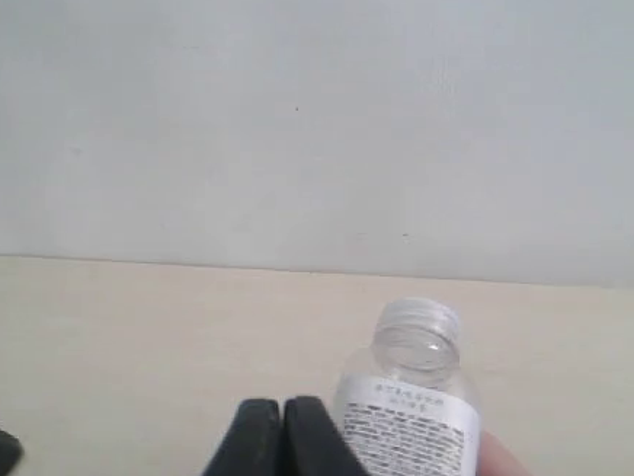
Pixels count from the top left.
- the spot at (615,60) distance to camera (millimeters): 563
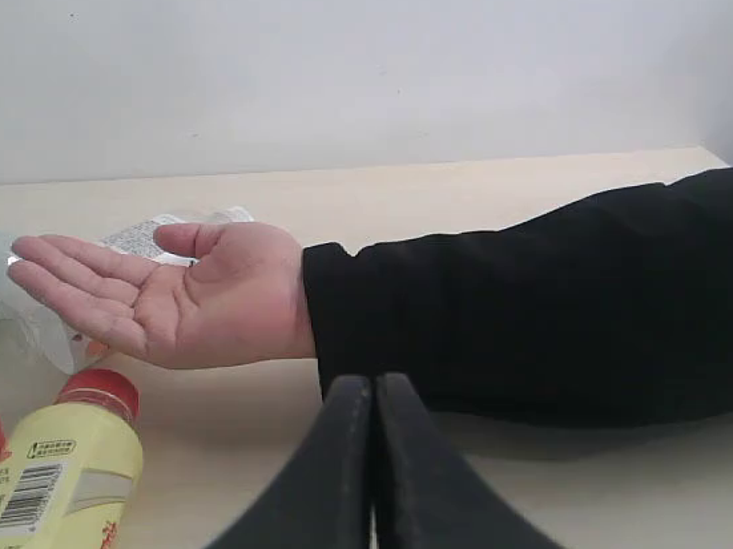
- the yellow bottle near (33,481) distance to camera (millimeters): 277
